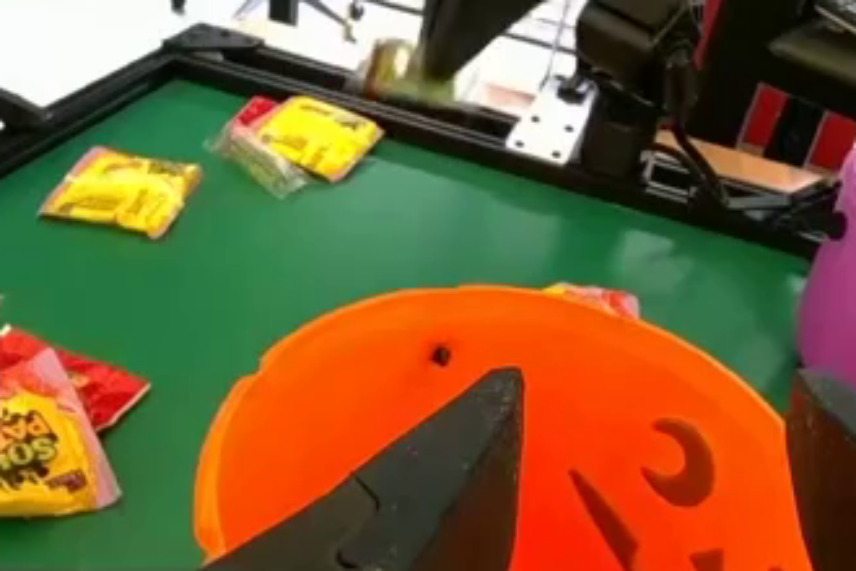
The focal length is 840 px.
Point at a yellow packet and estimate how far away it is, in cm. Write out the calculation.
Pixel: (123, 190)
Opposite edges: (66, 179), (183, 203)
Size in the image = √((183 - 66)² + (203 - 179)²) = 119 px
Real size ≈ 7.3 cm
Depth = focal length × real size / size in the image = 840 × 7.3 / 119 = 51.5 cm
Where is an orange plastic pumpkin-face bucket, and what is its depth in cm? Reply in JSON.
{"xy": [654, 468], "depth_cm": 30.8}
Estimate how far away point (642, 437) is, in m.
0.309
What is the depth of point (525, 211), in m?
0.623
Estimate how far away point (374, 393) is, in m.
0.288
